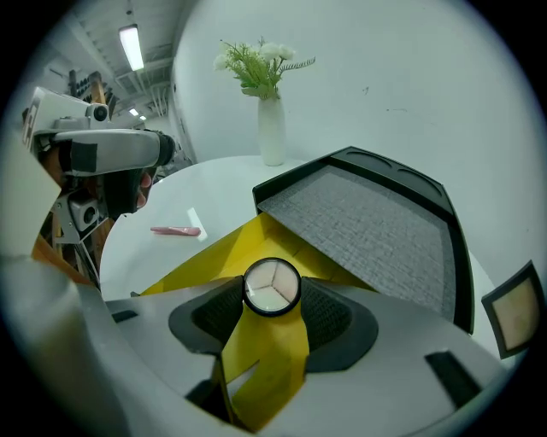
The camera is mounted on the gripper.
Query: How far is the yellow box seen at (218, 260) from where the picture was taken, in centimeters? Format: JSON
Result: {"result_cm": 12}
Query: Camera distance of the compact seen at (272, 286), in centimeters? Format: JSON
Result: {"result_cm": 10}
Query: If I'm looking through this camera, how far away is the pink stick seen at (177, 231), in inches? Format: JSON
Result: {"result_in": 7}
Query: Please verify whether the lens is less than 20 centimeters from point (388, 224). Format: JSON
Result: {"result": true}
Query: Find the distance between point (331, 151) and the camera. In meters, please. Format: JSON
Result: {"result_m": 0.33}
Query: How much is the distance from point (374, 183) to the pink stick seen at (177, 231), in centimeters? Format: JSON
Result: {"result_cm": 31}
